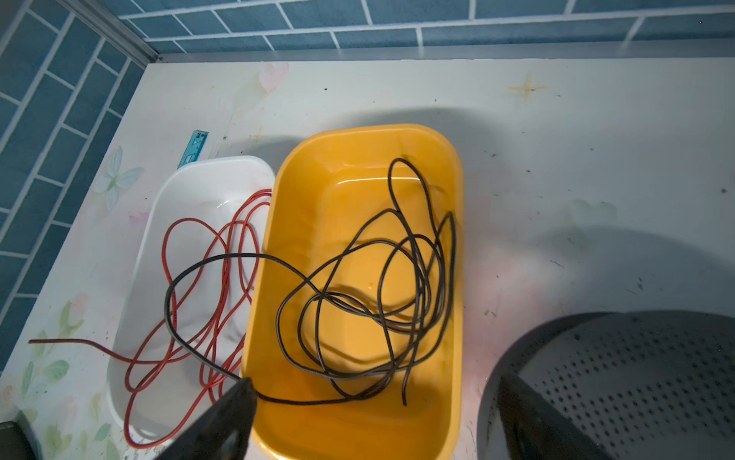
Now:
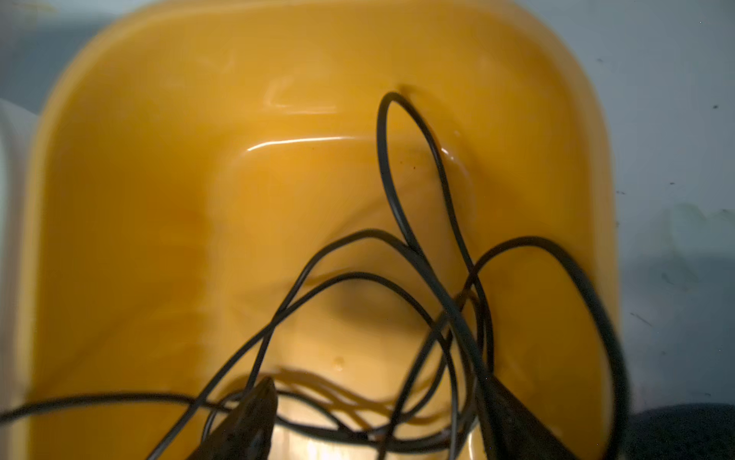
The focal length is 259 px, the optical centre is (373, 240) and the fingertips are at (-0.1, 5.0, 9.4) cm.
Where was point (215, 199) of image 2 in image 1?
[319, 204]
